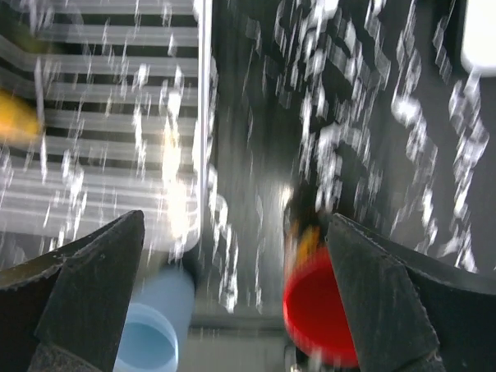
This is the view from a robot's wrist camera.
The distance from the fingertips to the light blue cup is 0.274 m.
